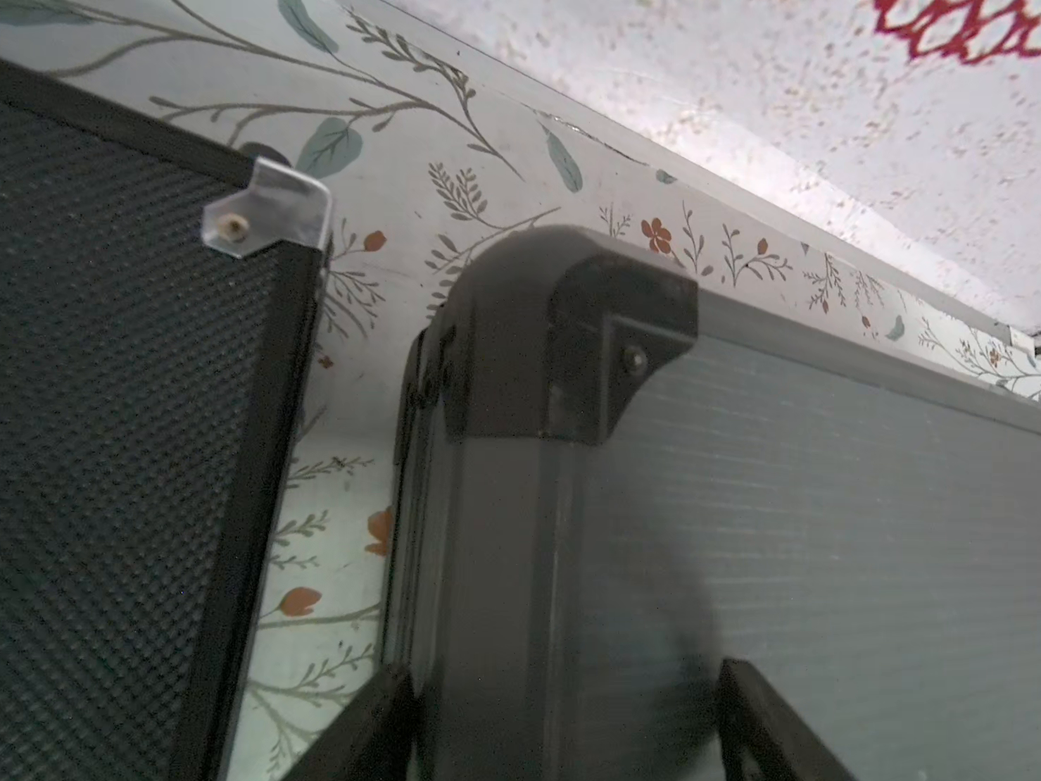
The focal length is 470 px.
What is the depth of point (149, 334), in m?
0.095
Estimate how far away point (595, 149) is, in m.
0.224
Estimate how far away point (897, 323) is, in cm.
32.7
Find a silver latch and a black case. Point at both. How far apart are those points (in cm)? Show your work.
Silver latch: pixel (277, 209), depth ≈ 10.8 cm
Black case: pixel (123, 347), depth ≈ 9.3 cm
Gap in the image plane ≈ 3.8 cm
Depth gap = 10.8 - 9.3 = 1.5 cm
Distance = √(gap in the image plane² + depth gap²) = √(3.8² + 1.5²) = 4.1 cm
